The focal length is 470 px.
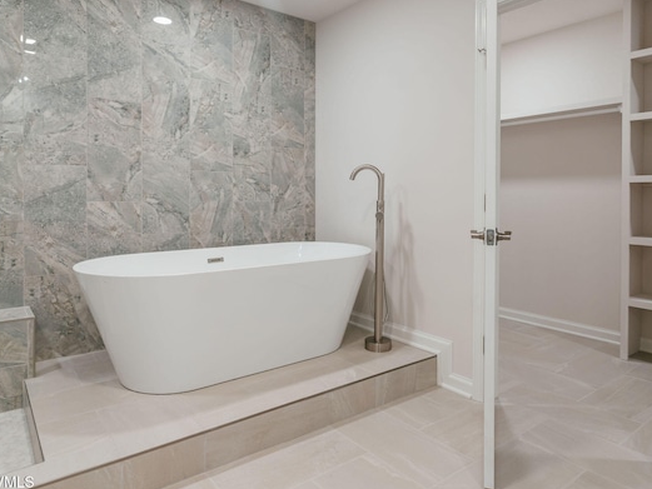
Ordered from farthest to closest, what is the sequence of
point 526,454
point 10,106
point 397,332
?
point 397,332, point 10,106, point 526,454

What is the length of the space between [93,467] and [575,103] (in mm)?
3914

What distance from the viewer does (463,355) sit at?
2710 millimetres

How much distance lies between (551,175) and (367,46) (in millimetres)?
1921

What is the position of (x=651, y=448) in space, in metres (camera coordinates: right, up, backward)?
(1.45, -0.91, -2.11)

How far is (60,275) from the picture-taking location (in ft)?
9.07

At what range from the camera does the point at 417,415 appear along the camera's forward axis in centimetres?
244

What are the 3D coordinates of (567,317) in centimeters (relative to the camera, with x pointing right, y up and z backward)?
(199, -60, -388)

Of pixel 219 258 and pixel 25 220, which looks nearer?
pixel 25 220

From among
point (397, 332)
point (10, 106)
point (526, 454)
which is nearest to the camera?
point (526, 454)

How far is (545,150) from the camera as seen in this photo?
3980 millimetres

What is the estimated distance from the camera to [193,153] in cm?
321

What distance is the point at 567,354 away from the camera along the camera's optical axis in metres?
3.35

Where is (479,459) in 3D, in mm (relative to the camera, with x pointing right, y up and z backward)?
(663, -927, -2029)

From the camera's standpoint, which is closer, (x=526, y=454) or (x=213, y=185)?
(x=526, y=454)

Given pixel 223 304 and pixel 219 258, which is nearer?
pixel 223 304

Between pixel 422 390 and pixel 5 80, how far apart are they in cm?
291

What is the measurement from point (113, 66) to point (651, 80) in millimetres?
3579

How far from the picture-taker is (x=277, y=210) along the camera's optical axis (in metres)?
3.65

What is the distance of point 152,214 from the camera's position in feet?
10.1

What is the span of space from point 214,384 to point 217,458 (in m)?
0.48

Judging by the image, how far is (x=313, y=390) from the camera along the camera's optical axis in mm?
2307

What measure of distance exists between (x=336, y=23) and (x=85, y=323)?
2768 millimetres
